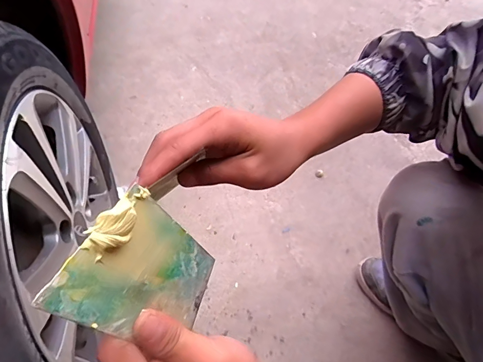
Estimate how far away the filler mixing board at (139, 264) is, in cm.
21.2
